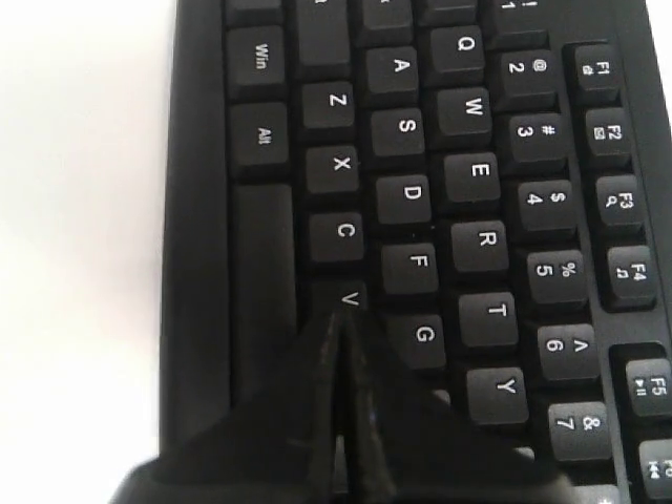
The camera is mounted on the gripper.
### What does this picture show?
A black computer keyboard lies on a plain white surface, seen from above with a dark, blurry gripper reaching in from the bottom edge.

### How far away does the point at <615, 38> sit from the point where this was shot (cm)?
15.1 centimeters, roughly.

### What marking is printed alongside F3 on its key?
The F3 key has a small magnifying glass symbol on it.

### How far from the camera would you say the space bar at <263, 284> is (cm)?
13.7 centimeters or so.

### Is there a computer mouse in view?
No, there isn't one.

